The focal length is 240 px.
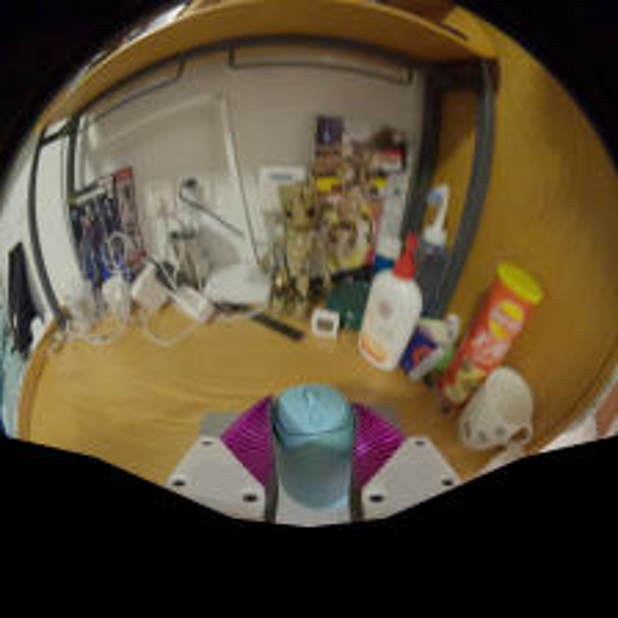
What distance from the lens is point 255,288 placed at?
1.577 ft

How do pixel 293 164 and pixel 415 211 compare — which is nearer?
pixel 293 164

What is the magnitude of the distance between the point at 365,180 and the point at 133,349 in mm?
529

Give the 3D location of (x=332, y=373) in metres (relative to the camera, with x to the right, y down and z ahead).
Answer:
(0.034, 0.098, 0.351)

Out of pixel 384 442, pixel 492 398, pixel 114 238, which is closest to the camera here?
pixel 384 442

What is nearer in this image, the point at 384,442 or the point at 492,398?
the point at 384,442

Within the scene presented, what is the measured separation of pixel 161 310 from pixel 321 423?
45.3cm

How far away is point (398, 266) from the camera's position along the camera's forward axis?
10.80 inches

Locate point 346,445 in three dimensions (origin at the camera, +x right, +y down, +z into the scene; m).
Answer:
(0.020, 0.076, 0.118)

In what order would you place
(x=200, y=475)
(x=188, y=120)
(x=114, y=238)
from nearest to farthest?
(x=200, y=475) → (x=188, y=120) → (x=114, y=238)

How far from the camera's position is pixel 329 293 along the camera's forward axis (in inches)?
17.87

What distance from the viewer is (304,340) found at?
1.322 ft

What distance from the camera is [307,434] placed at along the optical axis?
0.11m

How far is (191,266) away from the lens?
44.1cm

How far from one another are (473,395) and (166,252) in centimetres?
68.2

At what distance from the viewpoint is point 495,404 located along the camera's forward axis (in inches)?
9.14

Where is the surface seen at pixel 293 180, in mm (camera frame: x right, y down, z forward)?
(-29, -238, 407)

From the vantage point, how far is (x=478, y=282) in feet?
1.09

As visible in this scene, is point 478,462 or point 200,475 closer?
point 200,475

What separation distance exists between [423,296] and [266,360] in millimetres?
307

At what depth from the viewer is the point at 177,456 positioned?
223mm

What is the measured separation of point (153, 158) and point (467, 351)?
67.9 centimetres

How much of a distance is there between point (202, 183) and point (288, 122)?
218 mm
